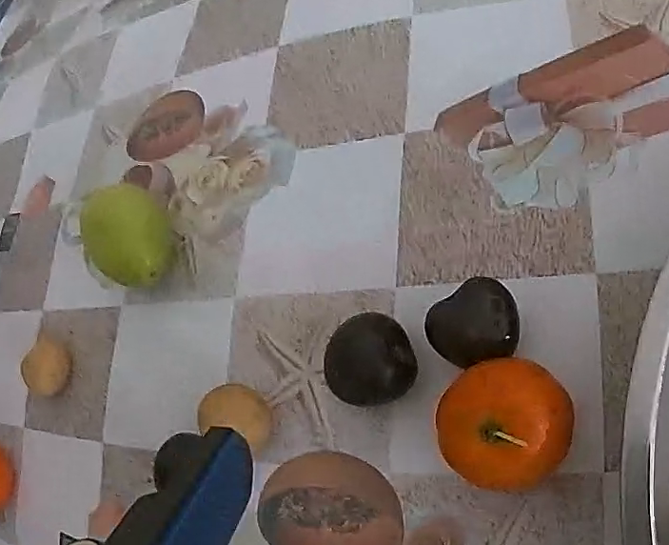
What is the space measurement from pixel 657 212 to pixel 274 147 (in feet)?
0.505

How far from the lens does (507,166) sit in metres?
0.192

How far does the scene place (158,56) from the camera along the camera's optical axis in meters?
0.310

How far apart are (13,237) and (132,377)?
0.506 ft

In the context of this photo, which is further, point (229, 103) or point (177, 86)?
point (177, 86)

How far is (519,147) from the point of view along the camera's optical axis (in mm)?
192

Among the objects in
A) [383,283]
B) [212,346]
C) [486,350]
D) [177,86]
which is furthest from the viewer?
[177,86]

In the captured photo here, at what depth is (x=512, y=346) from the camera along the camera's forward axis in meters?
0.160

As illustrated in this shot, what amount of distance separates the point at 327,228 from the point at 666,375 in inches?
5.18

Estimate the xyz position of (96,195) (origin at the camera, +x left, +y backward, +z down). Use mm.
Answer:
(104, -236, -32)

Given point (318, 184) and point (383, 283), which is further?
point (318, 184)

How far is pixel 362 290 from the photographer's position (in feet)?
0.661

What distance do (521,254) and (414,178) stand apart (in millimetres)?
50

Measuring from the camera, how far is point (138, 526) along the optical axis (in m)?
0.082

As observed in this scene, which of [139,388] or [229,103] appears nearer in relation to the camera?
[139,388]

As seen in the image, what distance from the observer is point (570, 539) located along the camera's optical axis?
143 mm

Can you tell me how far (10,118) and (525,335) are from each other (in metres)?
0.385

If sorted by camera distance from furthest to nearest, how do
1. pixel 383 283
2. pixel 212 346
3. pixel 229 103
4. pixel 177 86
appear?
pixel 177 86 → pixel 229 103 → pixel 212 346 → pixel 383 283

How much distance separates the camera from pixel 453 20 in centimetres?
22.4

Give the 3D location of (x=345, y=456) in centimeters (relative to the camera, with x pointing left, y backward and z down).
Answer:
(-0.2, -18.4, 6.0)

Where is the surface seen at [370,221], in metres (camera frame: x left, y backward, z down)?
(-0.013, -0.209, -0.018)

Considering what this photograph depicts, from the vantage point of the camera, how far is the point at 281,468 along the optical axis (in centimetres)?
19.2

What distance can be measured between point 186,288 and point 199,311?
13mm
